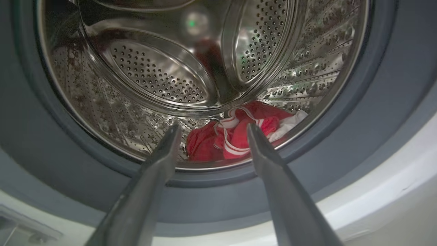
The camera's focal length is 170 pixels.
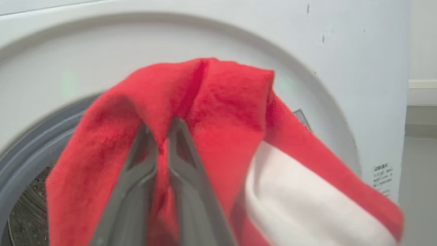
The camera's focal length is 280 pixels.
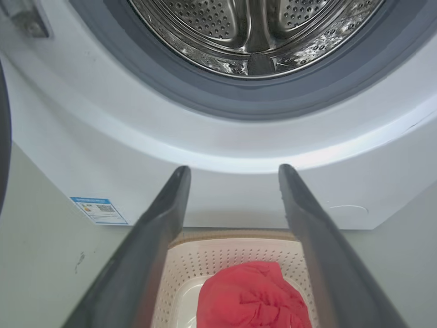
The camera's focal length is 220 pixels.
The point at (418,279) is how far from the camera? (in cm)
About 41.6 cm.
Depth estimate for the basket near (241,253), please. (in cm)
About 38.1 cm.
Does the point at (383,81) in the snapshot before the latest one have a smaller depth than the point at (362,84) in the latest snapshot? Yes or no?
No.
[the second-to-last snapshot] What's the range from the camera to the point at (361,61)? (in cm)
About 28.9 cm.
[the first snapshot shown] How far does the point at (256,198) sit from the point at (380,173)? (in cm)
About 14.3 cm.
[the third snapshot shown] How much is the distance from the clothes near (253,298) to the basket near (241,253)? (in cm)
About 7.7 cm.
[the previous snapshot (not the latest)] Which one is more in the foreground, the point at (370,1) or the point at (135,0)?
The point at (135,0).
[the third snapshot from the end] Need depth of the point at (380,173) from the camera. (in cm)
About 17.7 cm.
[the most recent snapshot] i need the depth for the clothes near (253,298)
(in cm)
About 31.5 cm.
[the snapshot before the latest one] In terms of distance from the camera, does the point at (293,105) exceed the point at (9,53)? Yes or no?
Yes.
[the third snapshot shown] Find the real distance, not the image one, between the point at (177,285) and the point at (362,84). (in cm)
About 41.2 cm.
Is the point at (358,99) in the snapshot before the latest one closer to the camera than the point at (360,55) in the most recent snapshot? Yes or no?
No.
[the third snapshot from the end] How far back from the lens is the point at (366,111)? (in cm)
About 18.7 cm.
